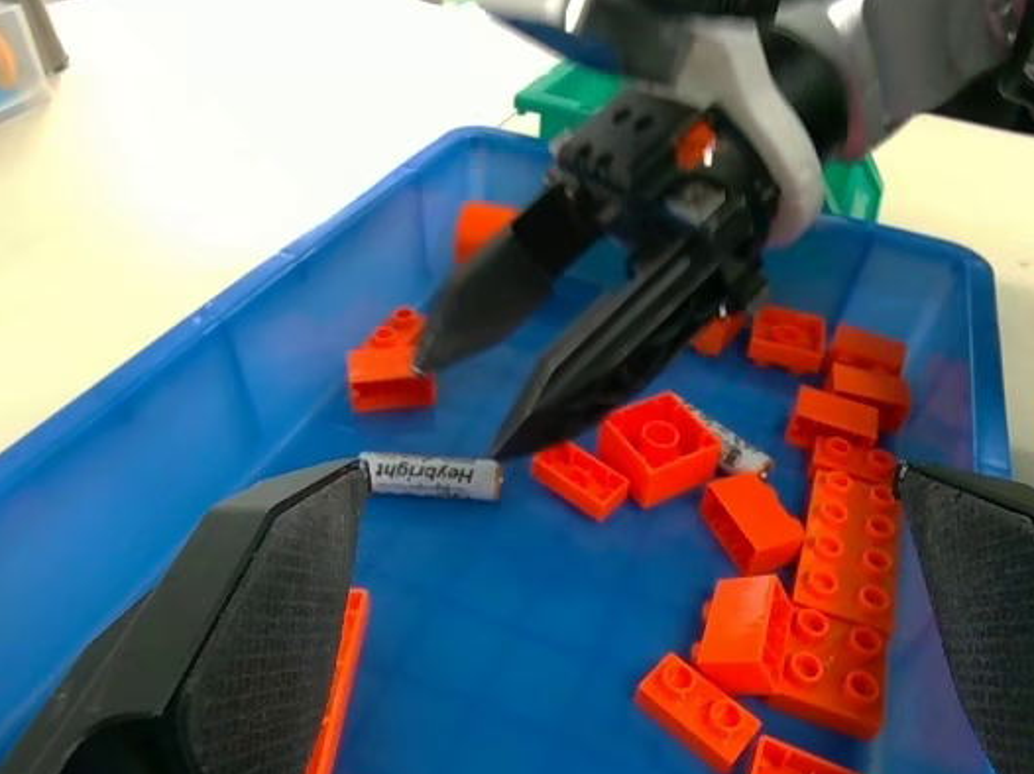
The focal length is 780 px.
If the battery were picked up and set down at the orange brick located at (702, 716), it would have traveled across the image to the right.
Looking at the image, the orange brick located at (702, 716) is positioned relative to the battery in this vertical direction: down.
